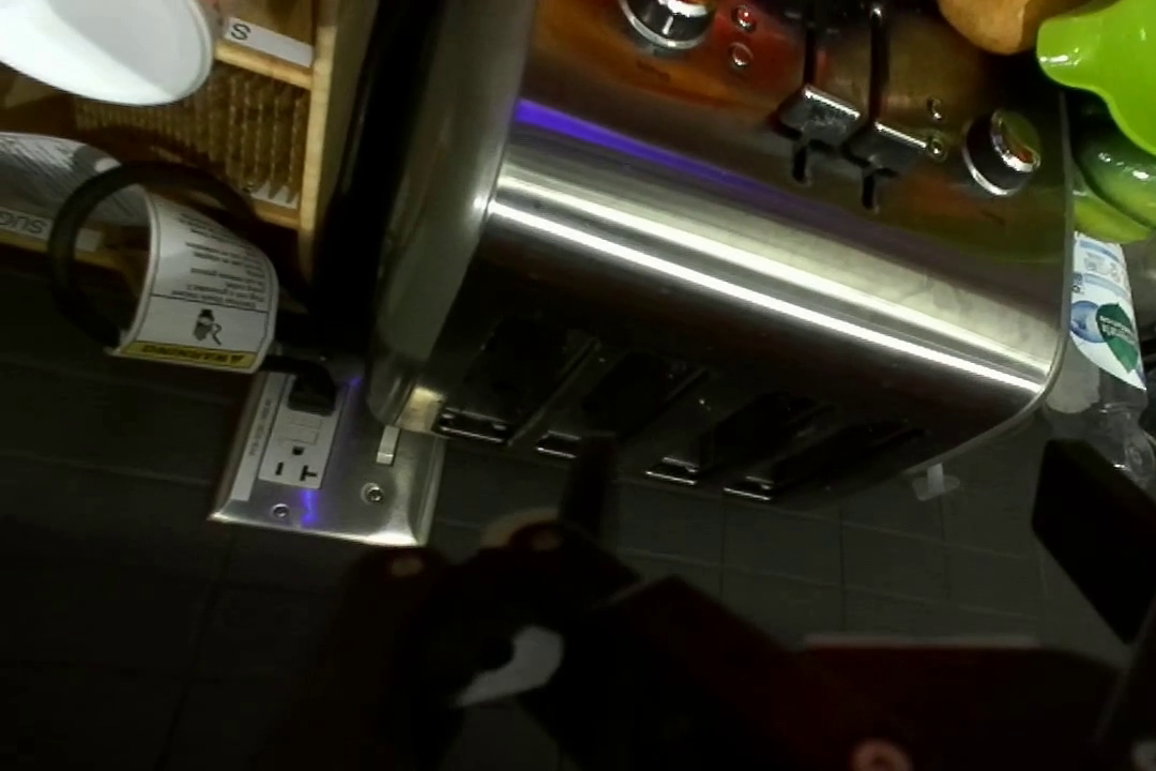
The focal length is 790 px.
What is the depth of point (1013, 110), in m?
0.370
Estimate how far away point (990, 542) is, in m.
0.620
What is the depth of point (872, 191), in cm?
32.0
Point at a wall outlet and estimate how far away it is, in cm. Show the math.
Pixel: (292, 467)
Edge pixels: (288, 484), (306, 413)
Size in the image = √((306 − 288)² + (484 − 413)²) = 73 px
Physical size ≈ 4.2 cm
Distance from the camera = focal length × physical size ÷ size in the image = 790 × 4.2 ÷ 73 = 45.5 cm
